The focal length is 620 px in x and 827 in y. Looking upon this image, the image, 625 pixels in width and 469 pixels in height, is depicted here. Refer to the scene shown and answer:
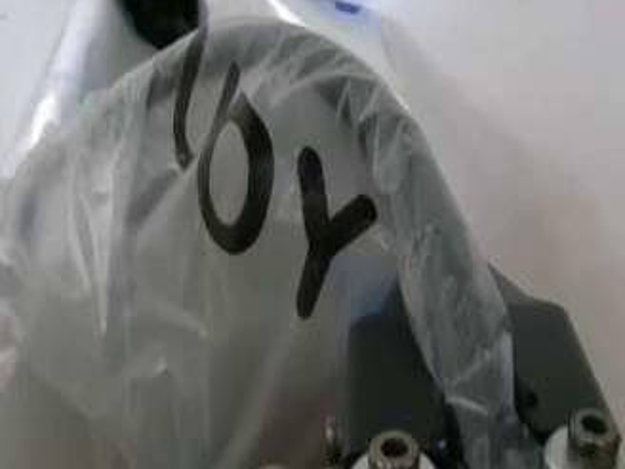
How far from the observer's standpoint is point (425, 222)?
111mm

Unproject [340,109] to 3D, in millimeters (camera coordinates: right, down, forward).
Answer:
(6, -19, 130)

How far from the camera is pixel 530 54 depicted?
0.400 m

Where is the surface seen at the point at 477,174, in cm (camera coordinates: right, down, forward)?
(11.4, -3.1, 42.1)

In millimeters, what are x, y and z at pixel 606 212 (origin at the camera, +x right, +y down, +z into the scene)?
(203, -12, 411)

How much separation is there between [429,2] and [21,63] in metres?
0.285

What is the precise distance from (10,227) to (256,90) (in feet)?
0.255

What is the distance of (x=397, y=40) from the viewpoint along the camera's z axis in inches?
16.28

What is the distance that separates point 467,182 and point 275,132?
0.306 m

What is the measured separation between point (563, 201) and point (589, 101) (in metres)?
0.052

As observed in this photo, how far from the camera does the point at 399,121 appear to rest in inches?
4.71

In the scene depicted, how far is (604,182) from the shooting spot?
1.335 feet

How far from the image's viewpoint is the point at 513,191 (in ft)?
1.375

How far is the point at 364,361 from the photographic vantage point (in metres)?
0.107

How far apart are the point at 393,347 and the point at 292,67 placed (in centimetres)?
5.3

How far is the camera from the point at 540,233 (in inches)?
16.59

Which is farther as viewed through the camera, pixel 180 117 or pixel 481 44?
pixel 481 44

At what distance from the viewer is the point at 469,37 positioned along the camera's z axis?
405 millimetres

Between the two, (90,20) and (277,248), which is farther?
(90,20)

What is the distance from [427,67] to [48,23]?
0.855 ft
